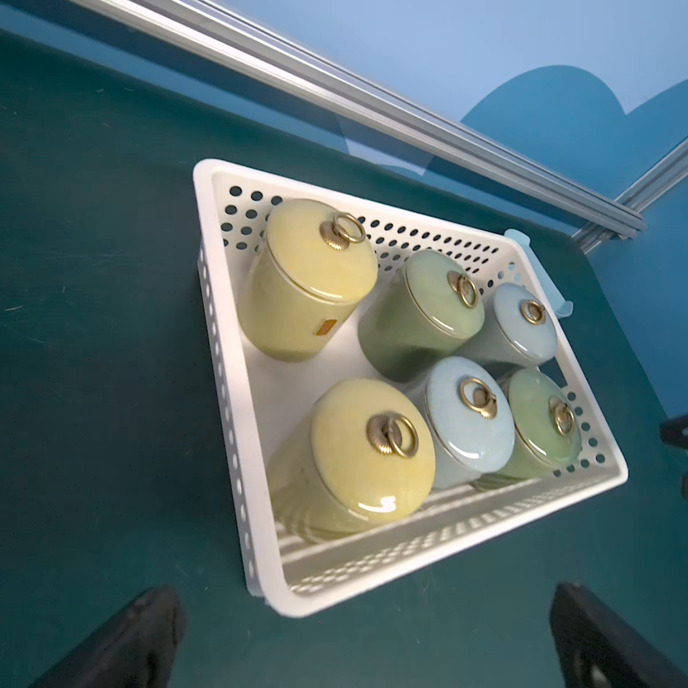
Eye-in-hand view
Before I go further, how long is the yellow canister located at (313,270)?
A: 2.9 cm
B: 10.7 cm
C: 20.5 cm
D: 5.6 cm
B
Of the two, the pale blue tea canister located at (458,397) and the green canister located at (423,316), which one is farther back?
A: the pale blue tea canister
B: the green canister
B
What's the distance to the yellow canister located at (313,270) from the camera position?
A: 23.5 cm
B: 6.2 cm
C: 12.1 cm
A
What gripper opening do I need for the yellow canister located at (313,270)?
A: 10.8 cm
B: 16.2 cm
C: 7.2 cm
C
